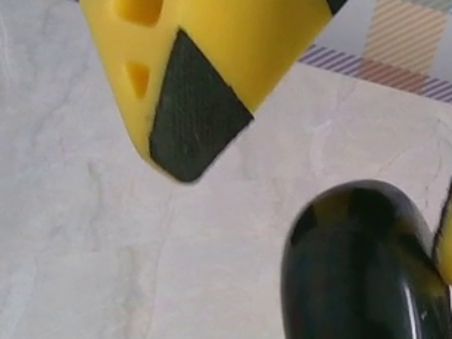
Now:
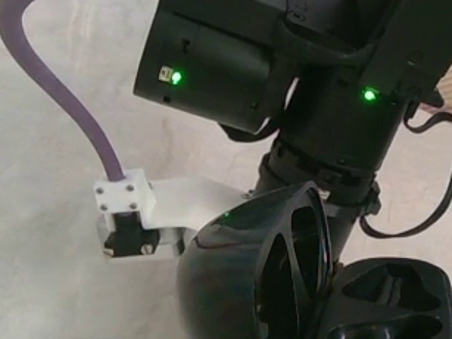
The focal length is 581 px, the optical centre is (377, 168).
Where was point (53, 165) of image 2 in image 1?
out of view
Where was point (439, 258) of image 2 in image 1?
hidden
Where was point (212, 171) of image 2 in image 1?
[149, 209]
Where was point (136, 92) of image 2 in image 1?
moved
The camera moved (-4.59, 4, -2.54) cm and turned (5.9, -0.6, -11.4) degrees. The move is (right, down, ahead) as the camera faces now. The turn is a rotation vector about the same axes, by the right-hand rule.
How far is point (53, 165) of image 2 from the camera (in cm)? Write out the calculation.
In image 1: out of view, so can't triangulate
Depth by eye ≈ 41.2 cm
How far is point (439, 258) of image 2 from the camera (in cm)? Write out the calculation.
In image 1: hidden, so can't triangulate
Depth by eye ≈ 50.7 cm
